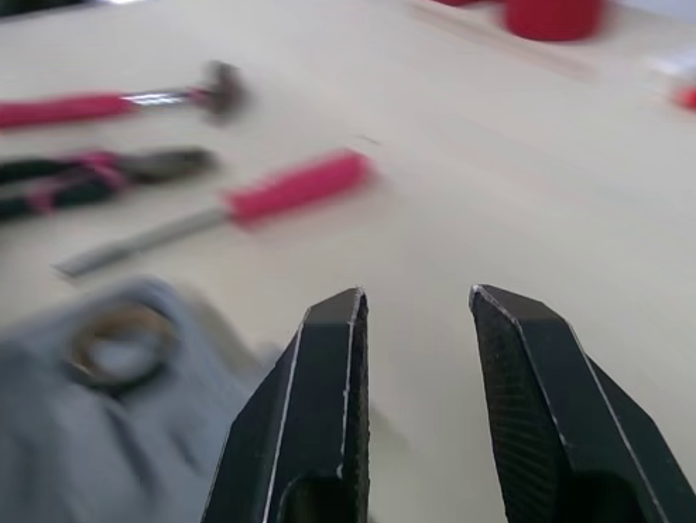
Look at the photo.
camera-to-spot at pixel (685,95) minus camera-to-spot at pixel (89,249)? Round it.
11 cm

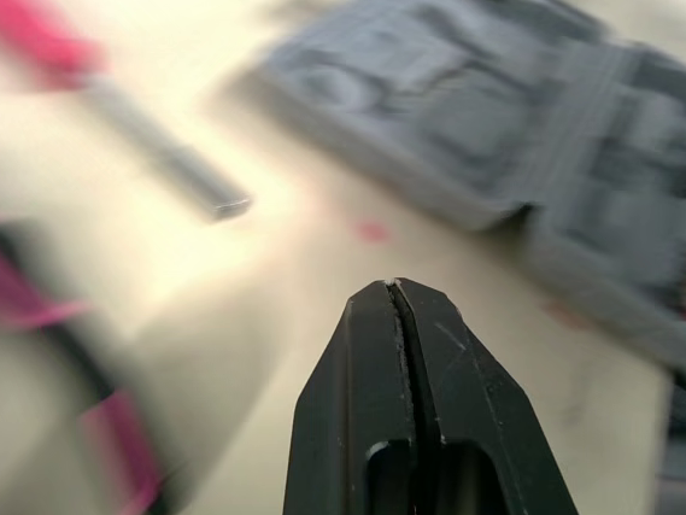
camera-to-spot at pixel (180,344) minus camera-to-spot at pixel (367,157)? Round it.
-5 cm

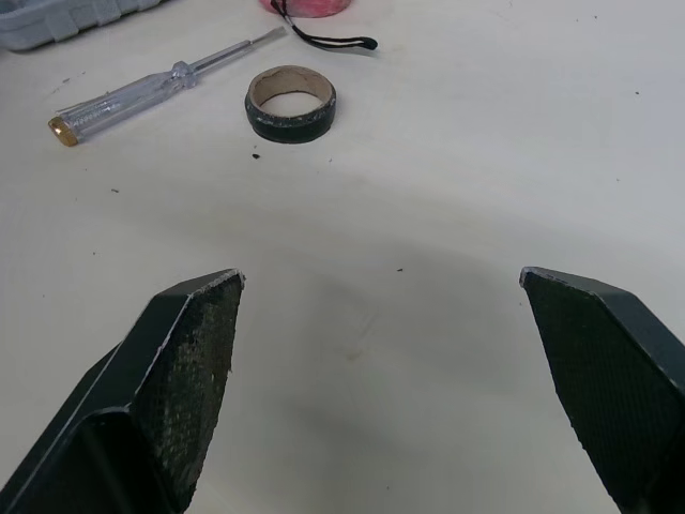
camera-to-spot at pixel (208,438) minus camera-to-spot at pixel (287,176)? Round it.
-11 cm

